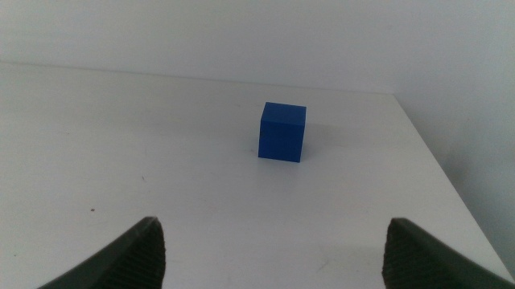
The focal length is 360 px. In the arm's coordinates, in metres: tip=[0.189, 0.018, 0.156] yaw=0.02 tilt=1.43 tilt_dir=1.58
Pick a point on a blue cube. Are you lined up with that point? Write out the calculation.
Blue cube: at (282, 132)
Spot straight below the gripper: below the picture
Offset right in the picture ≈ 0.028 m
Offset up in the picture ≈ 0.288 m
Picture right, in the arm's axes = (cos(yaw), sin(yaw)) = (cos(0.02), sin(0.02)) = (1.000, 0.020)
Picture up, in the arm's axes = (-sin(yaw), cos(yaw)) = (-0.020, 1.000)
Move = offset right × picture right + offset up × picture up = 0.028 × (1.000, 0.020) + 0.288 × (-0.020, 1.000) = (0.022, 0.289) m
Goal = tip + move = (0.189, 0.018) + (0.022, 0.289) = (0.211, 0.307) m
Length of the move = √(0.022² + 0.289²) = 0.290 m
Lined up (within 0.02 m)? 0.290 ≥ 0.02, so no
